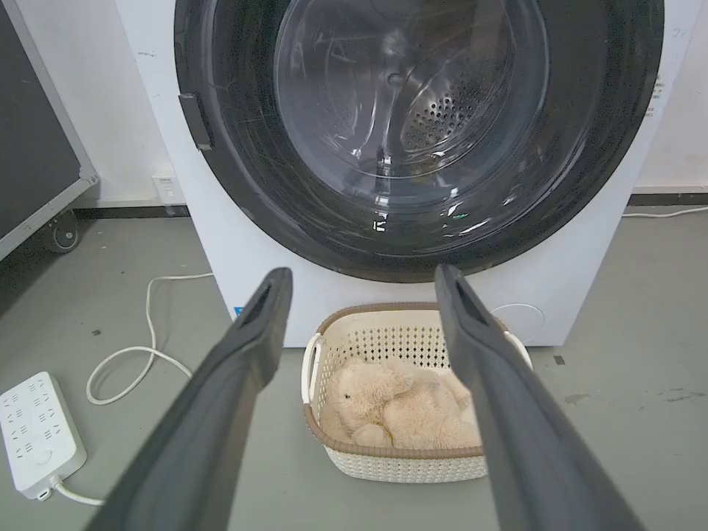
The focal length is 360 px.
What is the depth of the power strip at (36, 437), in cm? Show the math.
Real span ≈ 10.8 cm
Opposite edges: (6, 451), (72, 423)
Apparent span = √((72 - 6)² + (451 - 423)²) = 72 px
Depth = focal length × real span / apparent span = 360 × 10.8 / 72 = 54.0 cm
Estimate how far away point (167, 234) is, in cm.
110.6
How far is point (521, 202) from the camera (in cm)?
44.4
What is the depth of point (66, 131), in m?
0.992
